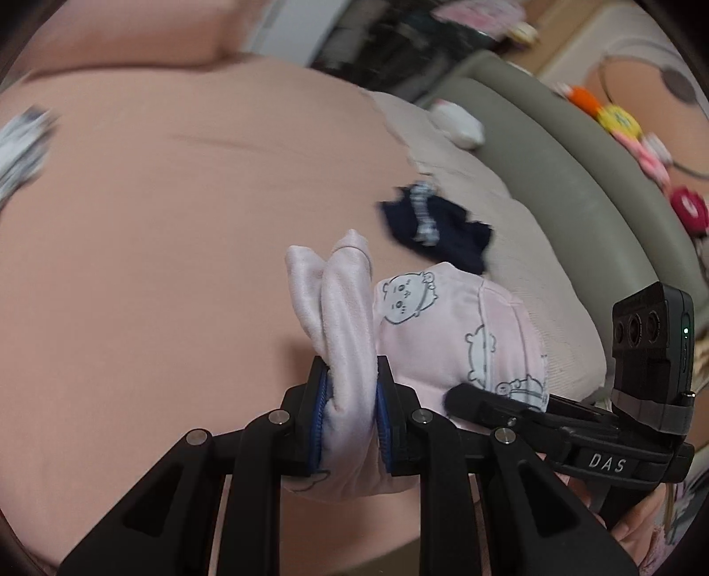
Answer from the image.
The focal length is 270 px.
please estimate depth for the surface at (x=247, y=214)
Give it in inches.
11.5 in
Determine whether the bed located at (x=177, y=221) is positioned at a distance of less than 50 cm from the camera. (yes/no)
yes
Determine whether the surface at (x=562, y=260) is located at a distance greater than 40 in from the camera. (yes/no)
no
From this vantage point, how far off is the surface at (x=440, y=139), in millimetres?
845 mm
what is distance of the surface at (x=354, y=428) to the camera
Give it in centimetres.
8.9 cm
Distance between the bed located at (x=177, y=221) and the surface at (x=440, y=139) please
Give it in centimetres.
93.4 cm
